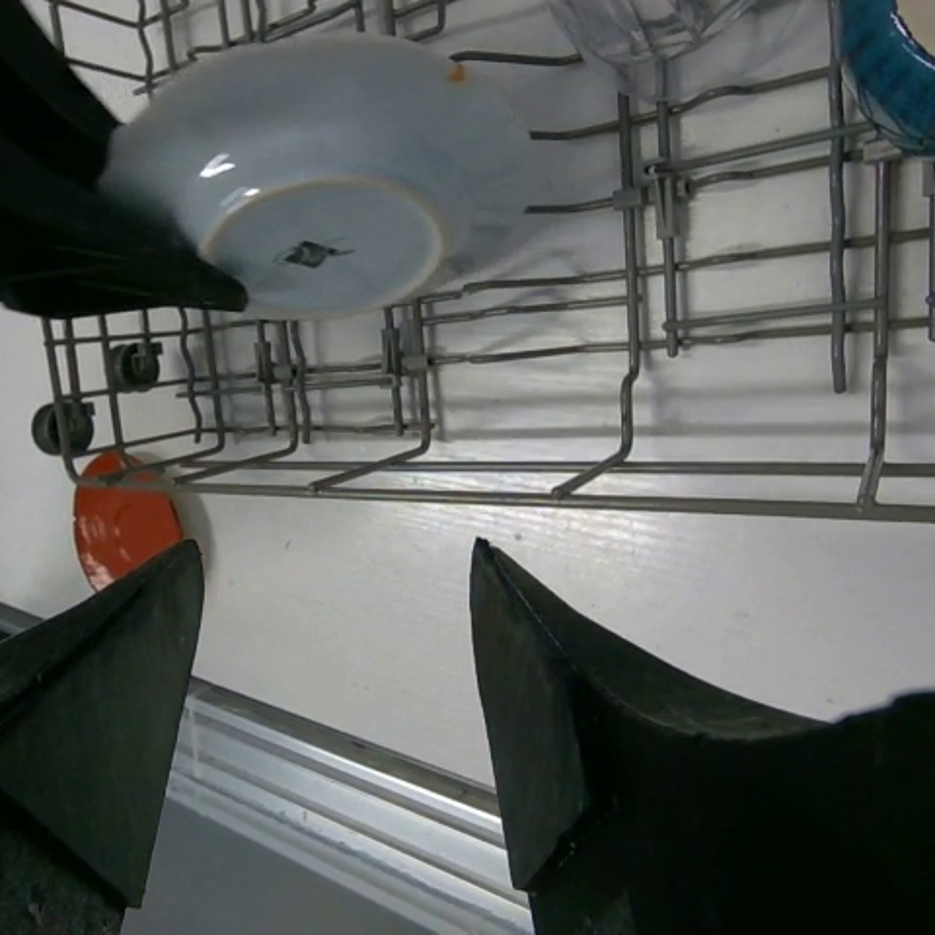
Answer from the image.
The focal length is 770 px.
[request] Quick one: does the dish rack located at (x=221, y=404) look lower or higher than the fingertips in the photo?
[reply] Higher.
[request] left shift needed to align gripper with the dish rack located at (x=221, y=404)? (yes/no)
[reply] Yes
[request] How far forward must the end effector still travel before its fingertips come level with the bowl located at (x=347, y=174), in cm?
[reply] Approximately 12.9 centimetres.
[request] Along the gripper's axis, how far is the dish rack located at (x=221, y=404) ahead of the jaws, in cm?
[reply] About 23.7 centimetres.
